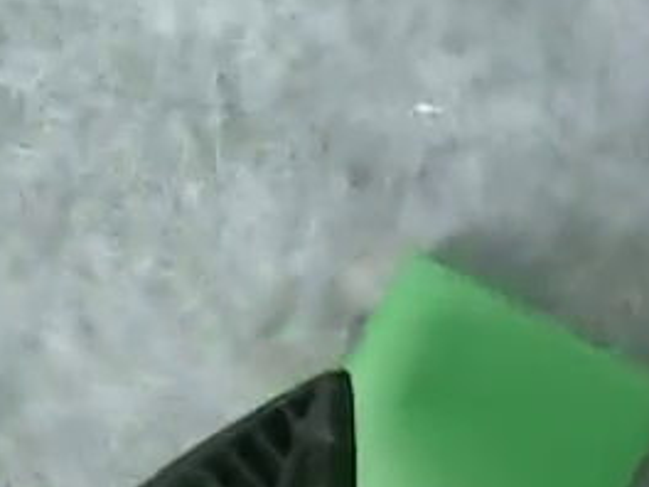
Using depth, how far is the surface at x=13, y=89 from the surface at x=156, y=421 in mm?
49 millimeters.

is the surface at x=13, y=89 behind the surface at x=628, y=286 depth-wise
Yes.

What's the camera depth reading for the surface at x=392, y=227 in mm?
142 millimeters.

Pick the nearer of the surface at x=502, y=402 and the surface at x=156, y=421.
The surface at x=502, y=402.

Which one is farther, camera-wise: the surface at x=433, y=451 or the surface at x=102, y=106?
The surface at x=102, y=106.

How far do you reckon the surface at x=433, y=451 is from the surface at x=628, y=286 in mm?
31 millimeters.

